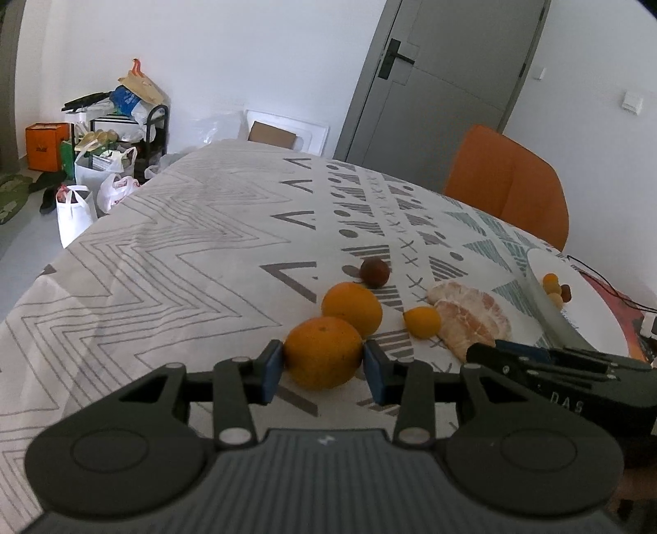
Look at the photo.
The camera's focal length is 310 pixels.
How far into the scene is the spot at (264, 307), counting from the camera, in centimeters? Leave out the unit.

19.8

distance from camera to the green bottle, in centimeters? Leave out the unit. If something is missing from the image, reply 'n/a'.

n/a

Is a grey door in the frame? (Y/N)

Y

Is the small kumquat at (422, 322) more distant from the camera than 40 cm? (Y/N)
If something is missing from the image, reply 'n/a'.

N

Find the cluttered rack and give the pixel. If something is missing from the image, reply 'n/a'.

(111, 135)

